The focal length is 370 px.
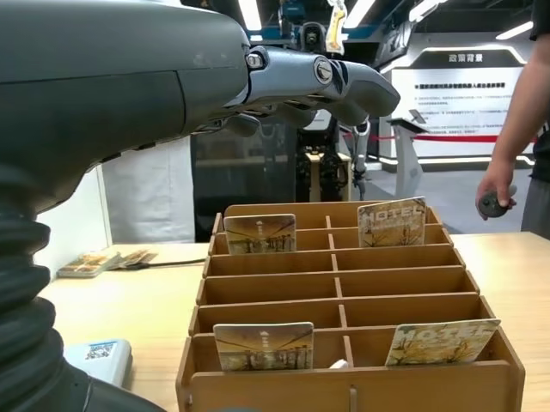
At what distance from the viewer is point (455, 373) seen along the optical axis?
201 mm

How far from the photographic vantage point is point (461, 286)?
10.38 inches

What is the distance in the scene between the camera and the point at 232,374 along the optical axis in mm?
208

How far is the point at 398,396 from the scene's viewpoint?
0.205 meters

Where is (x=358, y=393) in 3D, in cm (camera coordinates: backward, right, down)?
(-20.6, 4.8, 10.7)

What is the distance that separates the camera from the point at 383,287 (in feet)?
0.874

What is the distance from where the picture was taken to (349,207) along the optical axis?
32.6 centimetres

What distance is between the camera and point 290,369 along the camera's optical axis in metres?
0.213

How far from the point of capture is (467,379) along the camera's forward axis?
0.658 feet

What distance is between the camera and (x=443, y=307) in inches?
9.54
